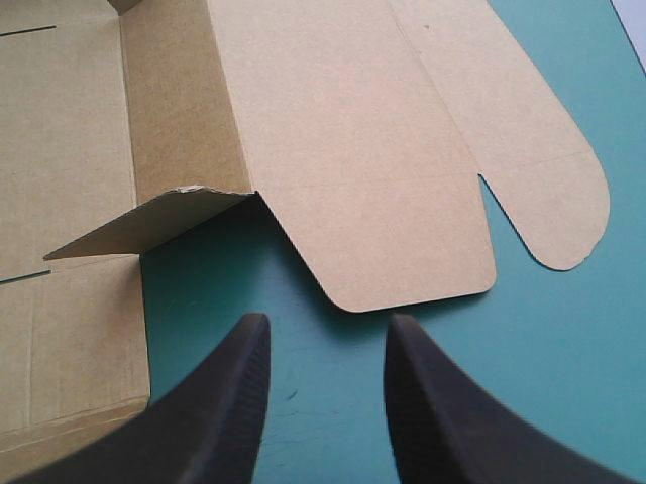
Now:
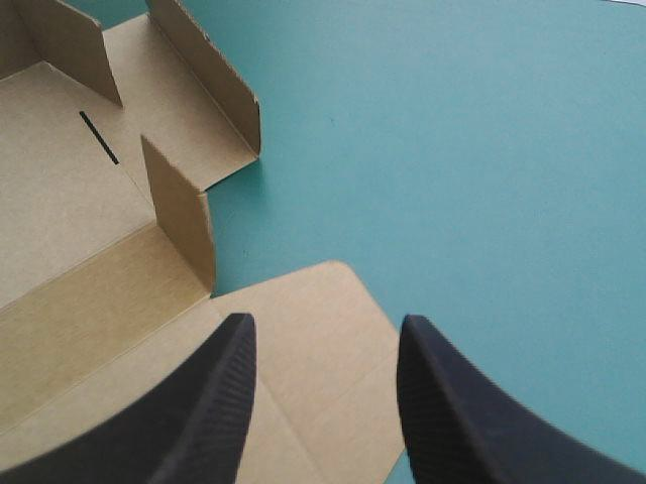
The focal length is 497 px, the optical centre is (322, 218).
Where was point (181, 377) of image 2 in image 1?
on the gripper
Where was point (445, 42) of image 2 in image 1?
out of view
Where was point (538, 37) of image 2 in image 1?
out of view
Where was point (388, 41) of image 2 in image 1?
out of view
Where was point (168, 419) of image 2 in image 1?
on the gripper
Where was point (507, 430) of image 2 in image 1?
on the gripper
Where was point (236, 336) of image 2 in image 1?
on the gripper
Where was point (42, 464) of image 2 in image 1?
on the gripper
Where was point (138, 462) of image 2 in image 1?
on the gripper
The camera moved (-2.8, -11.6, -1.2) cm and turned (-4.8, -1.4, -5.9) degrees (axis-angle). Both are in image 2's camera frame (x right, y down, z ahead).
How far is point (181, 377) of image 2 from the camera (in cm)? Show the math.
In image 1: it moves with the camera, so can't triangulate
Depth by eye ≈ 8.8 cm
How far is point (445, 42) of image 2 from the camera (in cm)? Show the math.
In image 1: out of view, so can't triangulate
Depth by eye ≈ 52.4 cm
